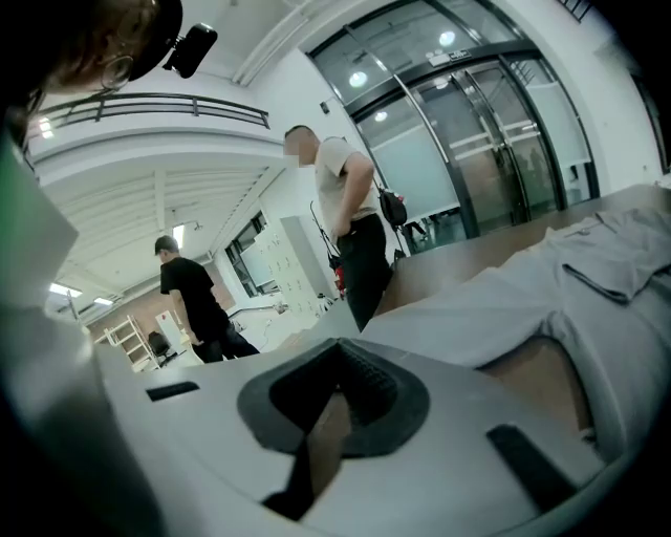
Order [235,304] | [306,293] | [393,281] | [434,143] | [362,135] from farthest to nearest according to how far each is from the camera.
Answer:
[235,304] → [306,293] → [362,135] → [434,143] → [393,281]

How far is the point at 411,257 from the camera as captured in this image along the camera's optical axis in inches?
21.04

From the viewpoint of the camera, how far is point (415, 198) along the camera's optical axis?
207.1cm

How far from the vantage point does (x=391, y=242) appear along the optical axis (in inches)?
84.74

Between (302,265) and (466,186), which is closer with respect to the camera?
(466,186)

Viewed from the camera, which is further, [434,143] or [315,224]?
[315,224]

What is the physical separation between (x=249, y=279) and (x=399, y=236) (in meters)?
5.160

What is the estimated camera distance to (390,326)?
0.247 m

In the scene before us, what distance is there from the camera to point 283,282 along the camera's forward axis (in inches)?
115.34

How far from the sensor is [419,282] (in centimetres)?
35.2

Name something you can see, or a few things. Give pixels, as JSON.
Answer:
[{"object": "sleeve", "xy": [493, 299]}]

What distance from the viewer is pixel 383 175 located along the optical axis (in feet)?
7.037

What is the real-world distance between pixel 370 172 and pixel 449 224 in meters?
2.062

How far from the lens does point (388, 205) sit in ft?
5.529

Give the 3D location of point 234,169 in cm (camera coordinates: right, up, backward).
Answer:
(-167.5, 150.5, -206.8)

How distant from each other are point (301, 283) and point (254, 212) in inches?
91.28

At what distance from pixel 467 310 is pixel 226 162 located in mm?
2402

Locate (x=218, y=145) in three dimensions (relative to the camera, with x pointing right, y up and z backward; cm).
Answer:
(-134.0, 131.7, -127.5)
